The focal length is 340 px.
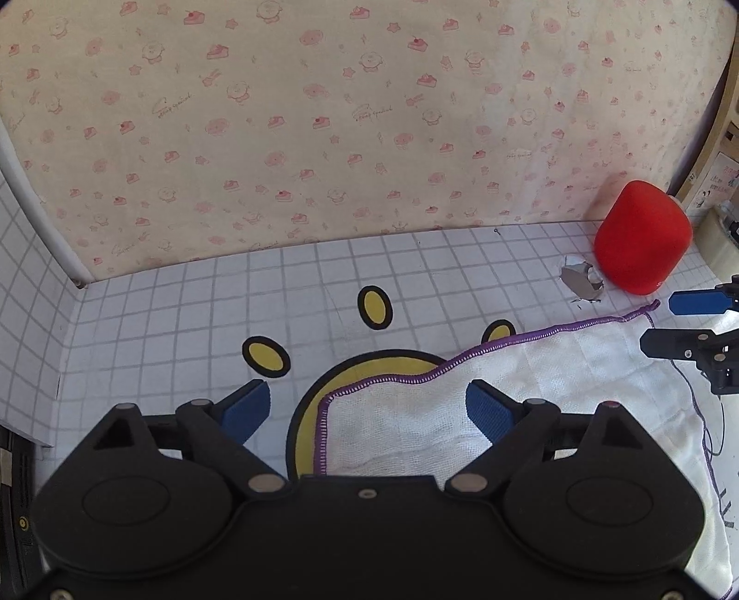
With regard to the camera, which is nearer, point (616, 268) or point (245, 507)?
point (245, 507)

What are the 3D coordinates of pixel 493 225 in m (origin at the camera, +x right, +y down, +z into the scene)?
(0.109, -0.066, 0.275)

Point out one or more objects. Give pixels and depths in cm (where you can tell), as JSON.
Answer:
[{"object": "red speaker", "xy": [642, 237], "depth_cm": 19.4}, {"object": "white towel", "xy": [530, 393]}]

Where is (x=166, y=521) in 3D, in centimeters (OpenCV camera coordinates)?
(-3.5, 3.8, 4.3)

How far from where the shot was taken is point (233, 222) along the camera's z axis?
217 mm

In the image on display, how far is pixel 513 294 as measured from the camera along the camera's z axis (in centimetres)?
22.9

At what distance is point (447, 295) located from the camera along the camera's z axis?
0.738 ft

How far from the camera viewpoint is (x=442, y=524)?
0.05 meters

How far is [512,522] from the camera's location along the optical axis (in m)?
0.05

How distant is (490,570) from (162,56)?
21.1cm

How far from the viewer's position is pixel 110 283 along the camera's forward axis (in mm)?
217

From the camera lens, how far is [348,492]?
0.06m

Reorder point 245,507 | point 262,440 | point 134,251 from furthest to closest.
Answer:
point 134,251 > point 262,440 > point 245,507

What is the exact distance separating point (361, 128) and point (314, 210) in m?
0.07

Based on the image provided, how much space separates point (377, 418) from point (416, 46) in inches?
7.78

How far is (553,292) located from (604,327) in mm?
50

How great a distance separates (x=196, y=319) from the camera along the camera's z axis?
204 millimetres

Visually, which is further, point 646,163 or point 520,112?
point 646,163
